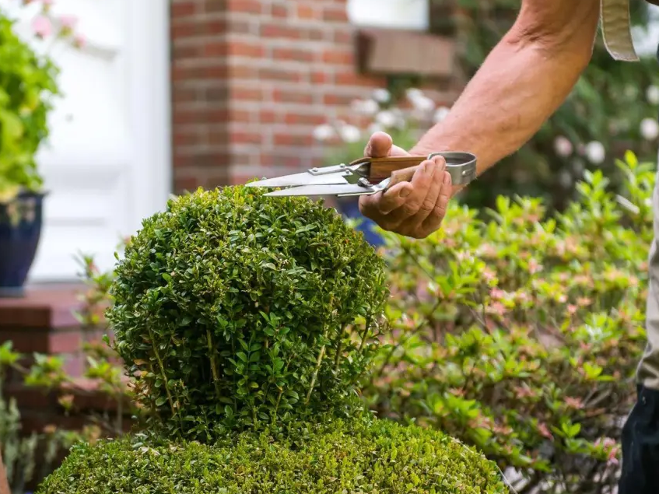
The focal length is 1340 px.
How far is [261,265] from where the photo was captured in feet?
6.81

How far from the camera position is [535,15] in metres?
2.68

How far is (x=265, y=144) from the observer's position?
612 centimetres

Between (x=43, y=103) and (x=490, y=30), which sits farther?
(x=490, y=30)

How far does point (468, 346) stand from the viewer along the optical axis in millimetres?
3289

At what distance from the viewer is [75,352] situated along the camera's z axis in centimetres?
449

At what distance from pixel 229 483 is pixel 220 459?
0.06 metres

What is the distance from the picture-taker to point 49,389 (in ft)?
12.5

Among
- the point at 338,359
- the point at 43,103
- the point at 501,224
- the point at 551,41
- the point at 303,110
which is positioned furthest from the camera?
the point at 303,110

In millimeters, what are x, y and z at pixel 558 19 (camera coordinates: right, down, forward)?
(450, -447, 2668)

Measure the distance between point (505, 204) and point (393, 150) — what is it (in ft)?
5.16

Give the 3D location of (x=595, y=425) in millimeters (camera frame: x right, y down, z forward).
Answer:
(697, 469, 3552)

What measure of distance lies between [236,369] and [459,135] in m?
0.69

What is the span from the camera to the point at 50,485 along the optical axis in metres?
2.15

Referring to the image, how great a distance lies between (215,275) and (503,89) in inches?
32.1

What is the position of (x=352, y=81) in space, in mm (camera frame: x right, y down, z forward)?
(113, -809, 6579)

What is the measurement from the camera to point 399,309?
11.5 feet

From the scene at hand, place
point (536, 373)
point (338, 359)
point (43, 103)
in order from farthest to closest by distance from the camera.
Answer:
point (43, 103) > point (536, 373) > point (338, 359)

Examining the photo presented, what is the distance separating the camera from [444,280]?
324cm

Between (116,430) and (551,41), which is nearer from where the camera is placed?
(551,41)

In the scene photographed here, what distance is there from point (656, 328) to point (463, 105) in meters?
0.64

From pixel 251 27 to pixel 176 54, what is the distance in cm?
36
